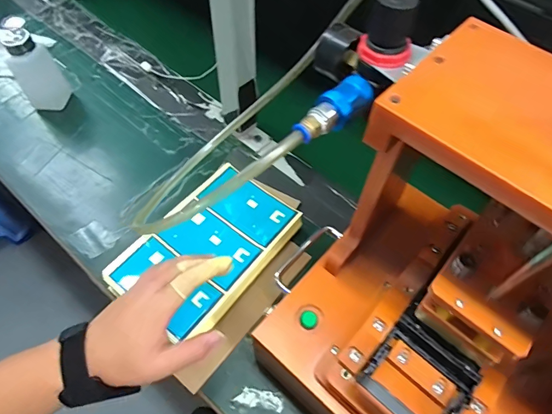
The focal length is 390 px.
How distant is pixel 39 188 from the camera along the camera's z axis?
63.1 cm

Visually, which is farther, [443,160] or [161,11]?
[161,11]

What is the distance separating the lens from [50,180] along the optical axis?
0.64m

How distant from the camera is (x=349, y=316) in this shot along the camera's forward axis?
0.40 metres

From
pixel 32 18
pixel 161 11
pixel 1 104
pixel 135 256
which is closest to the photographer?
pixel 135 256

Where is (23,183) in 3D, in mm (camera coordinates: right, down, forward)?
(-399, -37, 637)

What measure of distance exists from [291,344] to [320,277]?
0.07 meters

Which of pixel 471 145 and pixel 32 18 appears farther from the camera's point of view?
pixel 32 18

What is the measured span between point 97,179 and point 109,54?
1.082 feet

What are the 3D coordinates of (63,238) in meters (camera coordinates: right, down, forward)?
(-0.304, 0.045, 0.579)

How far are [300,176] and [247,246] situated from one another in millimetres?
168

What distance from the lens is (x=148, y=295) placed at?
0.38m

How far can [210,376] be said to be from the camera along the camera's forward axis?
18.76 inches

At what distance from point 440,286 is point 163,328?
24.4 cm

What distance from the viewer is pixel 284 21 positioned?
0.55m

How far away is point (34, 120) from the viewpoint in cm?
71.4

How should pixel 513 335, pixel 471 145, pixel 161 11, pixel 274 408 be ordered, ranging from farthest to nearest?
pixel 161 11 > pixel 274 408 > pixel 513 335 > pixel 471 145

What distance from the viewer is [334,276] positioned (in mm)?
410

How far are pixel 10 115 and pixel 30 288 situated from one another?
92.8 cm

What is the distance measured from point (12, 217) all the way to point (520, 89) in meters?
1.50

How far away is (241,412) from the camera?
0.46m

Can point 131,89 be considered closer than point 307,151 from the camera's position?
No

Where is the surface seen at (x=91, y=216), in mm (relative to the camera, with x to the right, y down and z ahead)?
(-275, 13, 600)
